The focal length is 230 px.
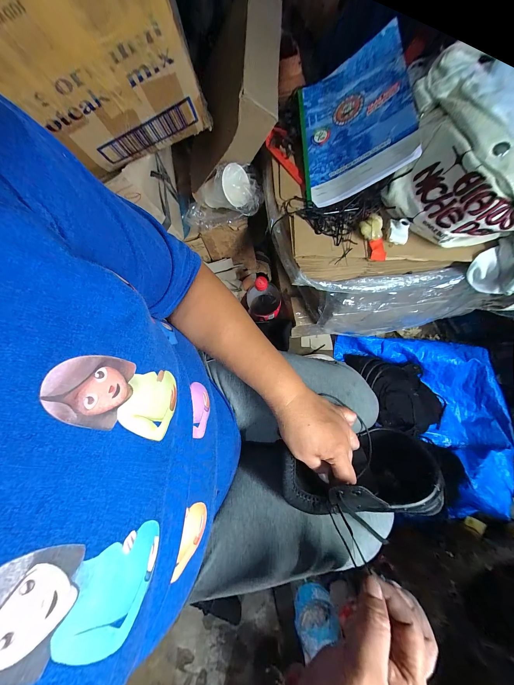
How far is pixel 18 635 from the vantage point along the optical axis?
0.095 metres

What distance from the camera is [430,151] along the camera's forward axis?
0.325 metres

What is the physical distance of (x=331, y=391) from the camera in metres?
0.329

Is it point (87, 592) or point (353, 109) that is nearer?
point (87, 592)

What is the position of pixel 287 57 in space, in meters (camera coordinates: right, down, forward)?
(0.050, -0.464, 0.379)

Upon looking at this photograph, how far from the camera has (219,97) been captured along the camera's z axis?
618 mm

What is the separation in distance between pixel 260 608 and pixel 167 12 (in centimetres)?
108.7

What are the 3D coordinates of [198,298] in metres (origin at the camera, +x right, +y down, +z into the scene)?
(-0.066, -0.050, 0.264)

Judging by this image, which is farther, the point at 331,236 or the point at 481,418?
the point at 481,418

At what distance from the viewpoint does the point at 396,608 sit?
0.195m

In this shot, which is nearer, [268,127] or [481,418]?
[268,127]

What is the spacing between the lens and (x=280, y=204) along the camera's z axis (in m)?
0.416

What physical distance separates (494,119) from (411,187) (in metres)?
0.097

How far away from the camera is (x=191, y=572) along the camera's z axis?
197 mm

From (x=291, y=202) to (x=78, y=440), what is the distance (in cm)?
43.7

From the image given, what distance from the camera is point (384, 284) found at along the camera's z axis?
15.99 inches

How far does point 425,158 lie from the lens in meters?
0.334

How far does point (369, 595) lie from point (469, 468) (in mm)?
630

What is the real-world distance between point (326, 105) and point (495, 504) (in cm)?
94.8

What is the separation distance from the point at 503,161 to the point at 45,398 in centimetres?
49.5

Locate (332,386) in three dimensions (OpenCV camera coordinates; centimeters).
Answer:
(10.8, 6.3, 33.1)

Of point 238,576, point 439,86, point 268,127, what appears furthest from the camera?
point 268,127

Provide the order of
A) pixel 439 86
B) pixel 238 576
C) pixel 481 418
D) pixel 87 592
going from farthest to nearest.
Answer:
pixel 481 418
pixel 439 86
pixel 238 576
pixel 87 592
